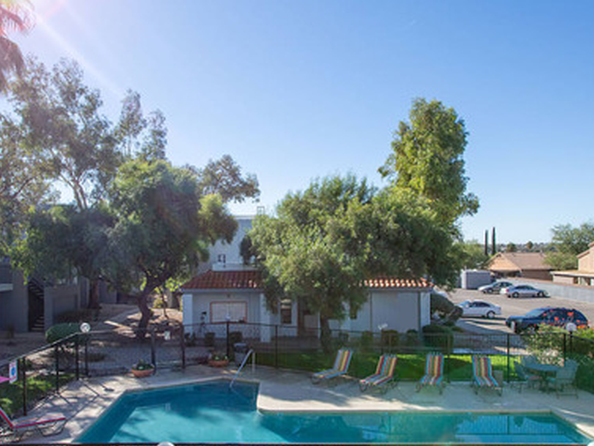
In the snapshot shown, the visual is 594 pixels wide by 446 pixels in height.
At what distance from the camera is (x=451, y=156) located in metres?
27.3

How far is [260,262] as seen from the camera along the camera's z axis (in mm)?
20899

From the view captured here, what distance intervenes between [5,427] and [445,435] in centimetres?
1044

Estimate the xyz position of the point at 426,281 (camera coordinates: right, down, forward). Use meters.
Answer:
(5.76, 2.65, 22.46)

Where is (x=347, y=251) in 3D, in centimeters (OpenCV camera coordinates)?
(169, 99, 1698)

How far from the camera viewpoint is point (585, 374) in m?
14.8

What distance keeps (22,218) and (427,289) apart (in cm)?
1932

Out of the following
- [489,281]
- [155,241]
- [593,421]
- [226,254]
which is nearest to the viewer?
[593,421]

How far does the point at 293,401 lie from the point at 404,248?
6.58 m

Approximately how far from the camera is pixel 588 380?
14629 mm

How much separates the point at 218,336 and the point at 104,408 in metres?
9.80

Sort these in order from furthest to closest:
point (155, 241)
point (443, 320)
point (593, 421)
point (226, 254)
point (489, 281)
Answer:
point (489, 281) > point (226, 254) > point (443, 320) > point (155, 241) > point (593, 421)

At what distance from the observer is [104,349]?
21311 mm

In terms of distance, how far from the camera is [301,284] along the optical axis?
51.8 ft

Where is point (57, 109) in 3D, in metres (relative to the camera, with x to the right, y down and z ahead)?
(-11.54, -5.40, 24.43)

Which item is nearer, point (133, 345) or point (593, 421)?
point (593, 421)

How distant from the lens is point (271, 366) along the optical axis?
18280 millimetres

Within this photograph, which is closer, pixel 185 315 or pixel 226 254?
pixel 185 315

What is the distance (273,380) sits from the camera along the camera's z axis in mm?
16254

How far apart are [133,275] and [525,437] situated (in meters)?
16.6

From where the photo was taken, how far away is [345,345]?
19667 mm

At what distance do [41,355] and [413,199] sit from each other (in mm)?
15987
